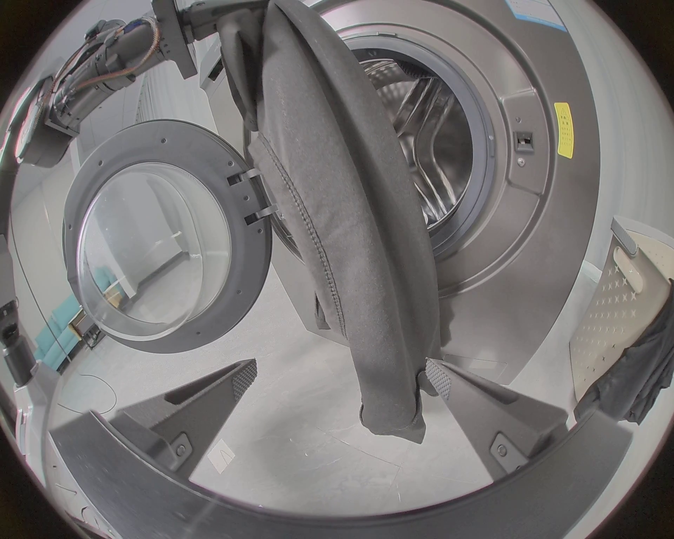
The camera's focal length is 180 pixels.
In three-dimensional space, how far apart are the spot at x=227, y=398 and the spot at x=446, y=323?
Around 316 millimeters

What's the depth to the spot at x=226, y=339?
Around 680 millimeters

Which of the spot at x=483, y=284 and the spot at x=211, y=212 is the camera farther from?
The spot at x=211, y=212

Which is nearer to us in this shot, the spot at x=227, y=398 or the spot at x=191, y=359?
The spot at x=227, y=398

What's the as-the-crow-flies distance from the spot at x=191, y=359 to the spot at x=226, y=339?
Around 204 millimeters

